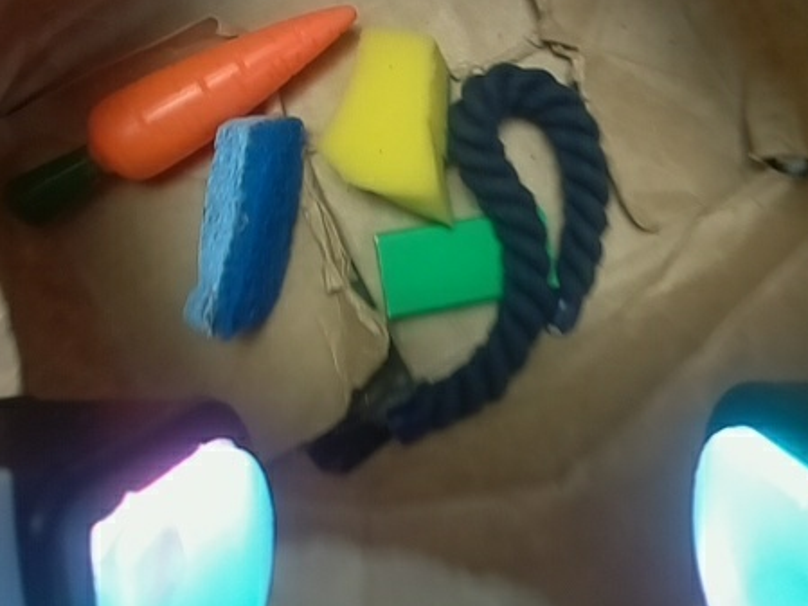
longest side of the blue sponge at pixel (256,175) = 7.1 cm
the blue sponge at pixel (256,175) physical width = 3.0 cm
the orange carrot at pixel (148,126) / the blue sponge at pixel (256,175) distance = 3.7 cm
